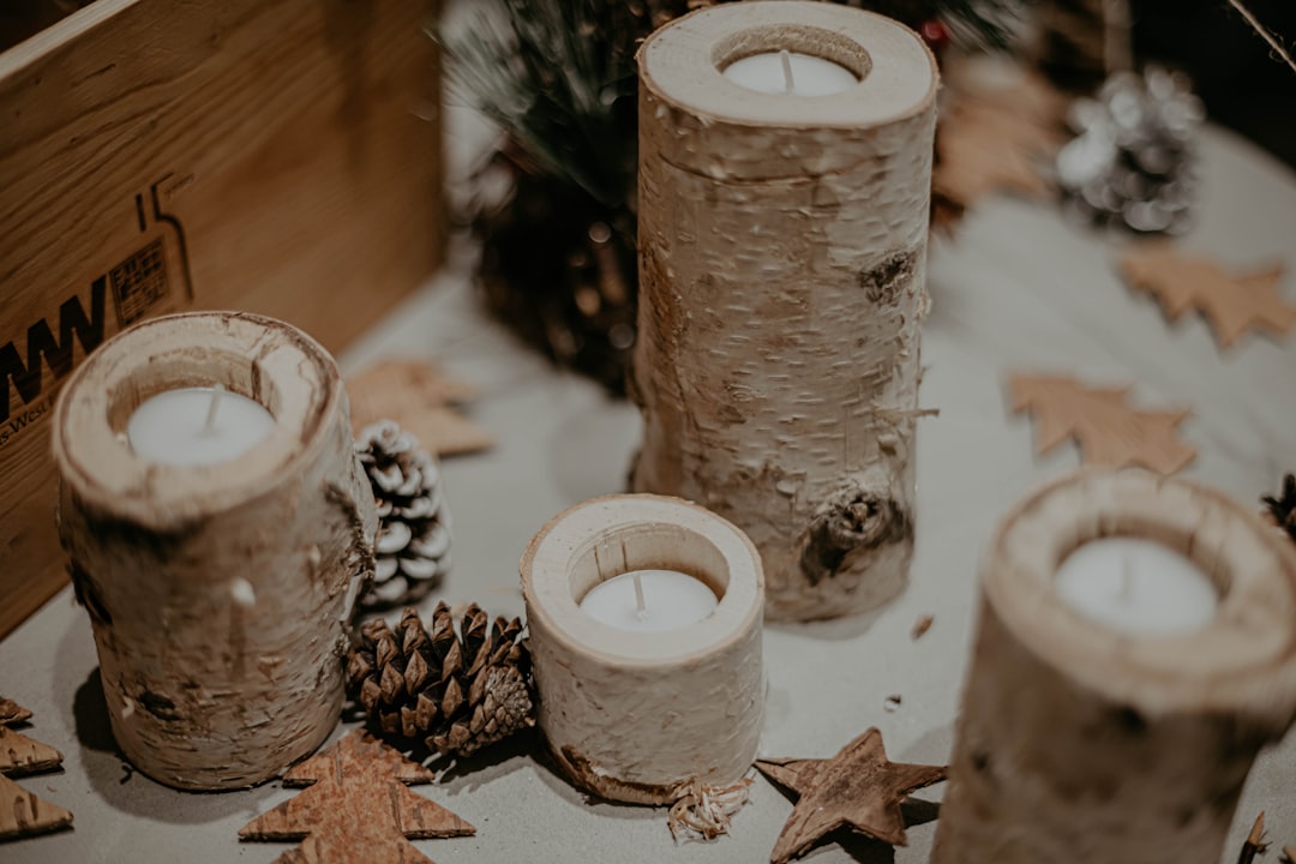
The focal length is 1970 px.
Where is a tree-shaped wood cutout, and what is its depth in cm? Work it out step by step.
Location: (1101, 424)
Edge pixels: (1008, 390), (1195, 456)
Span in pixels = sqrt((1195 - 1008)^2 + (456 - 390)^2) = 198 px
Actual span ≈ 6.4 cm
Distance = focal length * actual span / span in pixels = 1970 * 6.4 / 198 = 63.7 cm
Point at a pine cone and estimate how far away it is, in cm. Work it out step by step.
Location: (403, 517)
Edge pixels: (395, 424), (411, 601)
Span in pixels = sqrt((411 - 395)^2 + (601 - 424)^2) = 178 px
Actual span ≈ 5.1 cm
Distance = focal length * actual span / span in pixels = 1970 * 5.1 / 178 = 56.4 cm
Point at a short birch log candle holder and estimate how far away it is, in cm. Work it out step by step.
Location: (213, 541)
Edge pixels: (197, 312), (232, 786)
Span in pixels = sqrt((232 - 197)^2 + (786 - 312)^2) = 475 px
Actual span ≈ 12.0 cm
Distance = focal length * actual span / span in pixels = 1970 * 12.0 / 475 = 49.8 cm
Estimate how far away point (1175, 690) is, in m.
0.427
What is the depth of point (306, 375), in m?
0.501
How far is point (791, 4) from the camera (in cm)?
55.4
